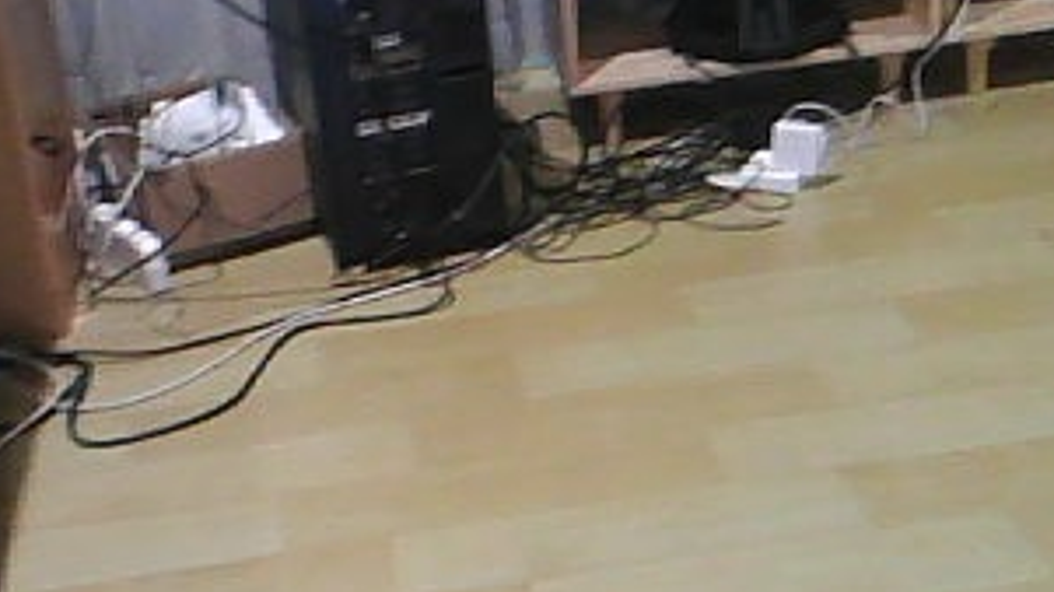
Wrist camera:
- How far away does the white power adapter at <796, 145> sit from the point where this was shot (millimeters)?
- 2520 mm
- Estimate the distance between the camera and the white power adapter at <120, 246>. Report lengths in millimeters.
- 2485 mm
